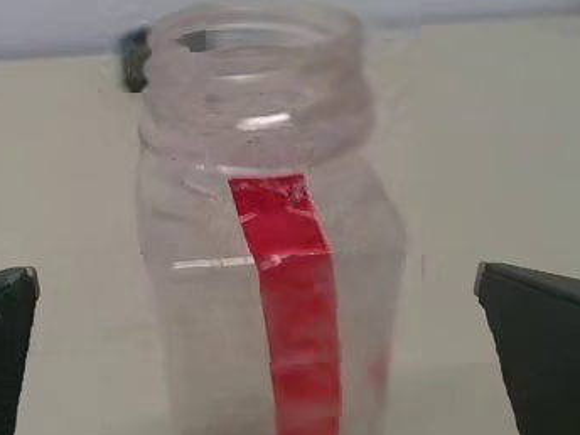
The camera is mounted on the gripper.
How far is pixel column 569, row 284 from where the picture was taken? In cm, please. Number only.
8.9
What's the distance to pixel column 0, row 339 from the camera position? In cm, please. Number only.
8.0
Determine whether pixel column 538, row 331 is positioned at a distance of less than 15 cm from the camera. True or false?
true
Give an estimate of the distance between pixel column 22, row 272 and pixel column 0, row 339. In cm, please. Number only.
1.4
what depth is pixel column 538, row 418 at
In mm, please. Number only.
89
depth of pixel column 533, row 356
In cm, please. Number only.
9.1
